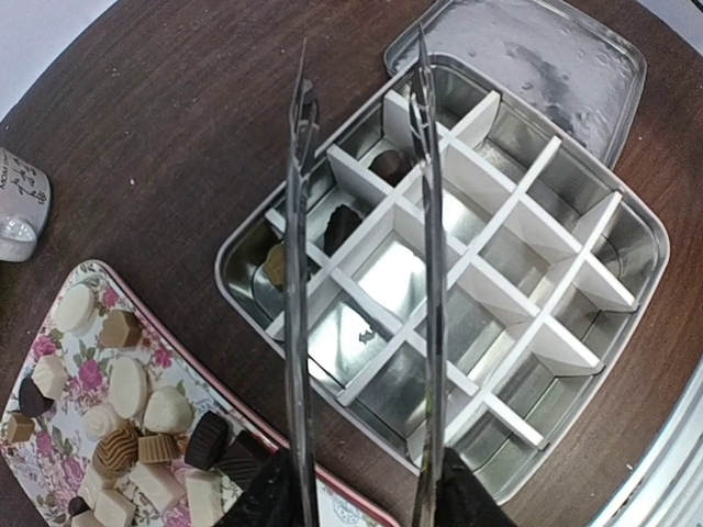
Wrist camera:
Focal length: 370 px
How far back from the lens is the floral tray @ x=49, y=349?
The camera is 21.6cm from the floral tray @ x=49, y=349.
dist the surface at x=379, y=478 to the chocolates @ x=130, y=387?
About 16.3cm.
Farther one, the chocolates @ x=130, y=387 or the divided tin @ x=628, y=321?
The farther one is the chocolates.
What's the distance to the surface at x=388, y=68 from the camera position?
It's roughly 24.5cm from the lens.
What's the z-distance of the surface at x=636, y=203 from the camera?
The camera is 16.1cm from the surface at x=636, y=203.
